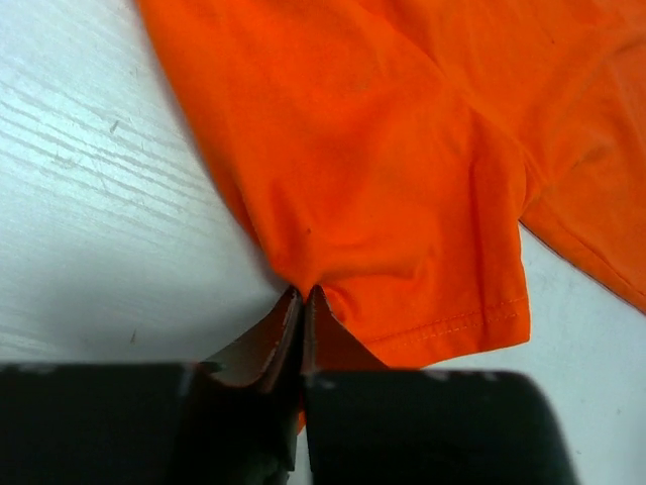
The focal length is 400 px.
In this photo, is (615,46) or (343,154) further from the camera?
(615,46)

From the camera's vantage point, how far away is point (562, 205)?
0.24 metres

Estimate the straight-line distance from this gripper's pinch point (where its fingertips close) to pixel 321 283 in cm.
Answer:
0.8

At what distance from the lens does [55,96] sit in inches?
4.46

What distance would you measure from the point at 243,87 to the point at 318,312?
0.09m

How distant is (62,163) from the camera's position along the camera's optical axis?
11.4 centimetres

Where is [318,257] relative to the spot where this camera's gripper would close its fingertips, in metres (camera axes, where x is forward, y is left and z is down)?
(0.002, -0.004, -0.013)

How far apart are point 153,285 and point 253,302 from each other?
3.5cm

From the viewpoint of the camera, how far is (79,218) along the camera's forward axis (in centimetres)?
11.7

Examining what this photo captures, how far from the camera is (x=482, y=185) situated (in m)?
0.19

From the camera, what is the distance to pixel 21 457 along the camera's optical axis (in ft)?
0.10

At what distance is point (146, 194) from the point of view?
126 millimetres

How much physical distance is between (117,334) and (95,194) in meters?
0.04

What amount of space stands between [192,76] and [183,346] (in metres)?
0.09

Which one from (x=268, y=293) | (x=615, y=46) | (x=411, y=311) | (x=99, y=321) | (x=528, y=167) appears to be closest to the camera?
(x=99, y=321)

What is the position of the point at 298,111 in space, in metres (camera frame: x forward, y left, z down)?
(0.152, 0.009, -0.052)

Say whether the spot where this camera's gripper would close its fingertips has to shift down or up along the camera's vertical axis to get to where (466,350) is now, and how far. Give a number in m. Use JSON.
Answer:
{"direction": "down", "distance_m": 0.033}

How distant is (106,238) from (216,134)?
0.158 feet

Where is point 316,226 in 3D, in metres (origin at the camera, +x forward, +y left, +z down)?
(0.154, 0.002, -0.008)

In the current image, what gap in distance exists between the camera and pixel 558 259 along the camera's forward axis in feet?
0.81

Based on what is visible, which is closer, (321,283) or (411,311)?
(321,283)

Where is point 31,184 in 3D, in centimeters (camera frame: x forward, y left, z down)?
(11.1, 8.2, -1.8)

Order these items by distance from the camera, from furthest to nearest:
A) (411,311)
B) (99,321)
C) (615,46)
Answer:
(615,46) > (411,311) > (99,321)

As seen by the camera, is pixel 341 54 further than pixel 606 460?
No

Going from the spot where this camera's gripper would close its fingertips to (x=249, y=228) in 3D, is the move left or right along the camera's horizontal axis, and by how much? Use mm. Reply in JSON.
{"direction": "left", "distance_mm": 21}

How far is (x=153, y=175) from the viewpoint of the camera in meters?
0.13

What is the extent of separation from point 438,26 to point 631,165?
7.91 inches
